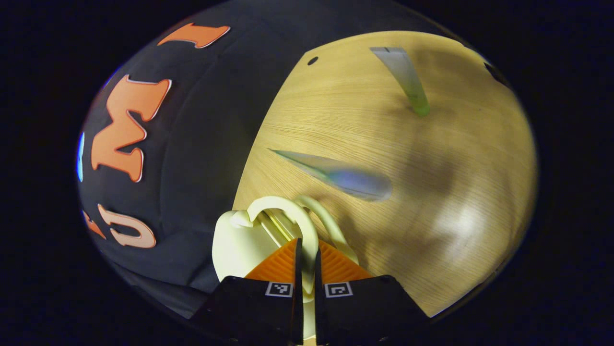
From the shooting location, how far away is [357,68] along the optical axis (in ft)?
0.843

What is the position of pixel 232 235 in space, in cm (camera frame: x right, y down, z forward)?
(-9.7, 9.0, 17.1)

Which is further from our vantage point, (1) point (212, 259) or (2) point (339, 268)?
(1) point (212, 259)

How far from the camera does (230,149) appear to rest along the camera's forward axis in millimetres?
541

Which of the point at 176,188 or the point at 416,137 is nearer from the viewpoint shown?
the point at 416,137

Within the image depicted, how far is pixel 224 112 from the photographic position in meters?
0.472

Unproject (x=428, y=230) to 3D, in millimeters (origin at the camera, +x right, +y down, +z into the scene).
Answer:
(148, 76, 130)

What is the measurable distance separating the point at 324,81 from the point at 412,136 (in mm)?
288

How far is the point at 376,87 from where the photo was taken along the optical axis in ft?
0.727

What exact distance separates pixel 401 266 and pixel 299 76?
0.627m

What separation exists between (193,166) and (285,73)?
0.546 metres

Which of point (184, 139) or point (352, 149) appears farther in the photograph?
point (184, 139)

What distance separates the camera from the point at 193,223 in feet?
1.663

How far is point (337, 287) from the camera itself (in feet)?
0.204

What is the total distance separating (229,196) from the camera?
24.10 inches

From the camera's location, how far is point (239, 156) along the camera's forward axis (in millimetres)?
583

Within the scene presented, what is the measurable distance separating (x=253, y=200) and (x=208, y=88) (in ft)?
1.649

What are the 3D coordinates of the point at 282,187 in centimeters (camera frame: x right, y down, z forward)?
(-5.9, 3.4, 37.5)

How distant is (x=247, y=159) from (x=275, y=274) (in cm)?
59.3

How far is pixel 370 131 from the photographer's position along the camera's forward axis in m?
0.226

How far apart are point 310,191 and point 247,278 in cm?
23.9

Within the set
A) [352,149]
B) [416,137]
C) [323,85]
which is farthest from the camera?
[323,85]

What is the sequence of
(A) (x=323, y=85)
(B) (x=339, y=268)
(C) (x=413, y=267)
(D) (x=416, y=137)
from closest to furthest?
(B) (x=339, y=268) < (C) (x=413, y=267) < (D) (x=416, y=137) < (A) (x=323, y=85)
